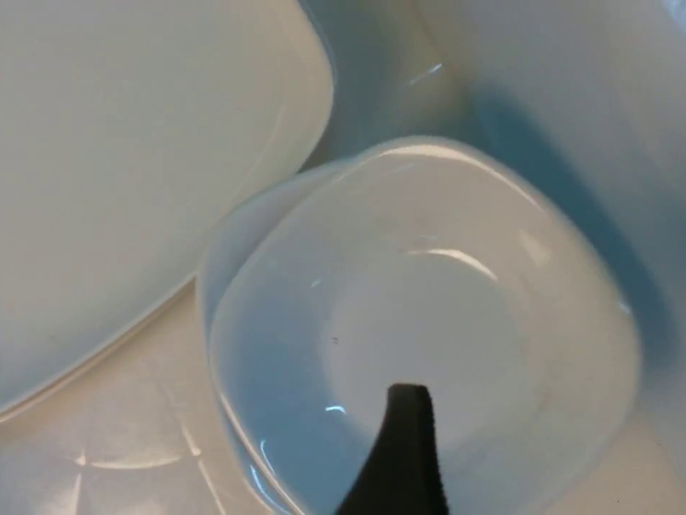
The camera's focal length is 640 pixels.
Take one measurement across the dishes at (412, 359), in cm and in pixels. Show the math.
Physical size ≈ 12.5 cm
Opposite edges: (280, 487), (563, 215)
Size in the image = √((563 − 280)² + (487 − 215)²) = 393 px
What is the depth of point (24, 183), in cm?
27.8
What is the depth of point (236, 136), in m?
0.261
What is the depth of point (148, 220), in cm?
26.7
